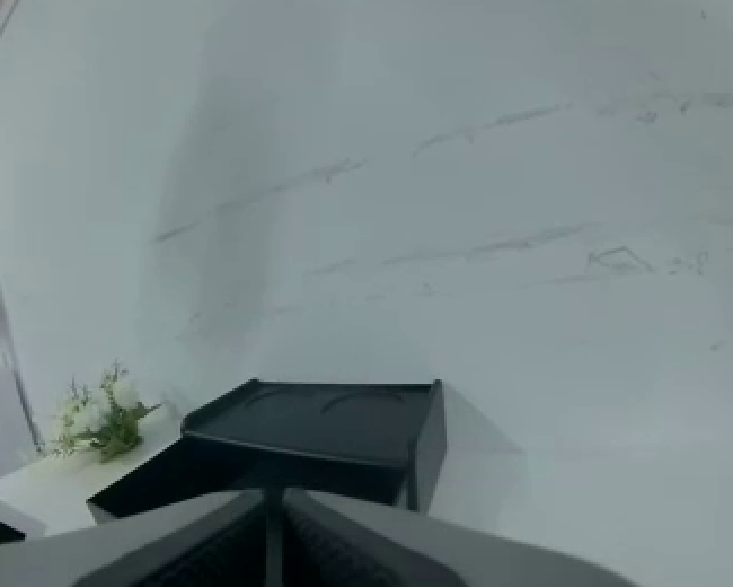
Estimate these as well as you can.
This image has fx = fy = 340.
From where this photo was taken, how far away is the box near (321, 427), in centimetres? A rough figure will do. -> about 28 cm
